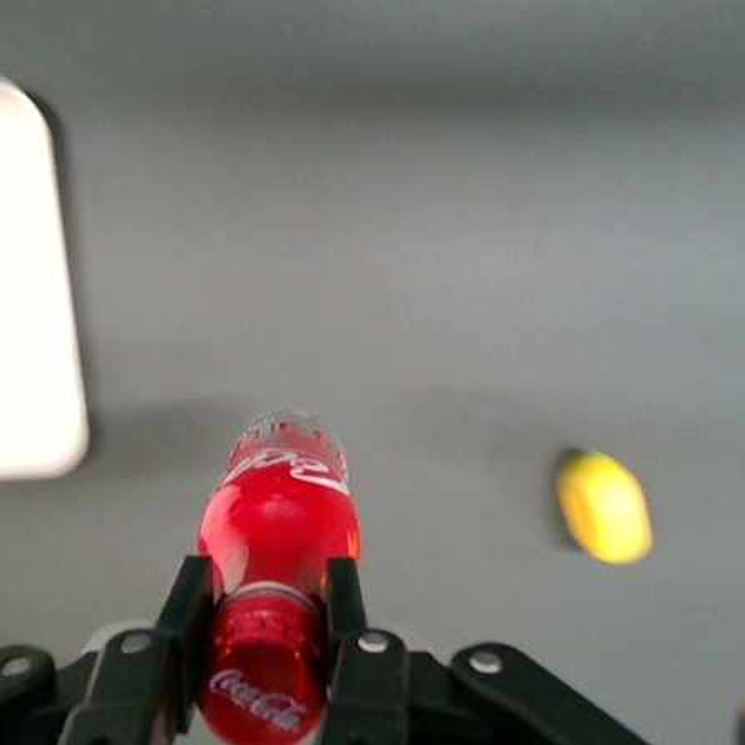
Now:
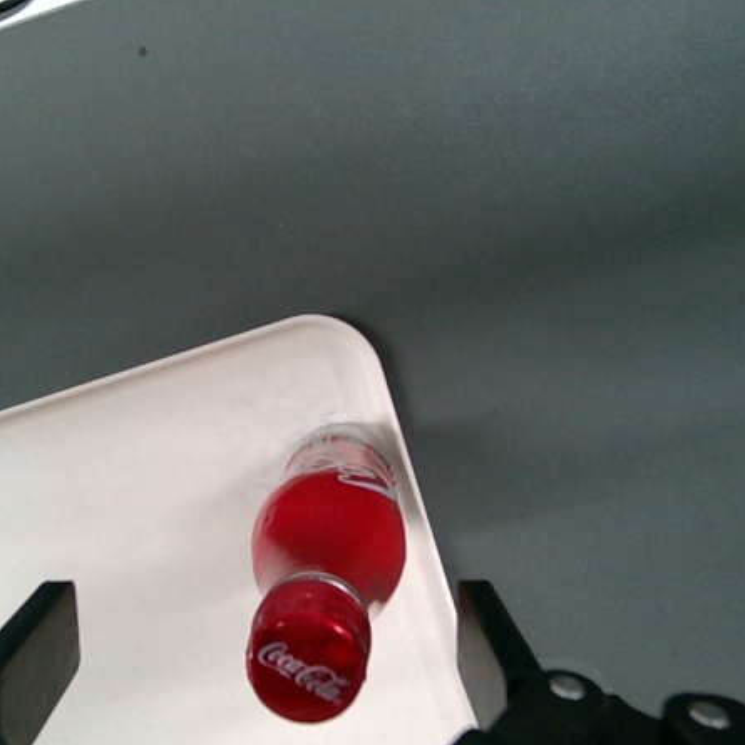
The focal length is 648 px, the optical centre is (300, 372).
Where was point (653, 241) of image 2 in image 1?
[265, 106]
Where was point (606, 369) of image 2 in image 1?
[213, 188]
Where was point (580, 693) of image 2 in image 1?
on the gripper
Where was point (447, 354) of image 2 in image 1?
[103, 146]
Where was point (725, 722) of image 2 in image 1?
on the gripper
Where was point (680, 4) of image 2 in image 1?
out of view
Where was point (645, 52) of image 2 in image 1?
out of view
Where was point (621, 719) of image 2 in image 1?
on the gripper
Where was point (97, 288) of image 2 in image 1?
out of view
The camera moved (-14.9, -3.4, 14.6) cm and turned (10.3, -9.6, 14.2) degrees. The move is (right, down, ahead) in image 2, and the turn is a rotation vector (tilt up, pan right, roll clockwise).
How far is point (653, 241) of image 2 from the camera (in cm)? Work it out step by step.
Same point in image 1: (265, 106)
Lens distortion: small
Corrected for the turn = (265, 106) rotated by (-10.3, 9.6, -14.2) degrees = (325, 236)
Disparity in x = 325 - 653 = -328 px
Pixels from centre = 325 - 300 = 25 px
Depth = (focal length * move right - pixels from centre * move ahead) / disparity = (648 * (-14.9) - 25 * 14.6) / (-328) = (-9655.2 - 365) / (-328) = -10020.2 / (-328) = 30.5 cm
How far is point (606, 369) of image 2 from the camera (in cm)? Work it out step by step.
Same point in image 1: (213, 188)
Lens distortion: small
Corrected for the turn = (213, 188) rotated by (-10.3, 9.6, -14.2) degrees = (296, 322)
Disparity in x = 296 - 606 = -310 px
Pixels from centre = 296 - 300 = -4 px
Depth = (focal length * move right - pixels from centre * move ahead) / disparity = (648 * (-14.9) - (-4) * 14.6) / (-310) = (-9655.2 - (-58.4)) / (-310) = -9596.8 / (-310) = 31.0 cm
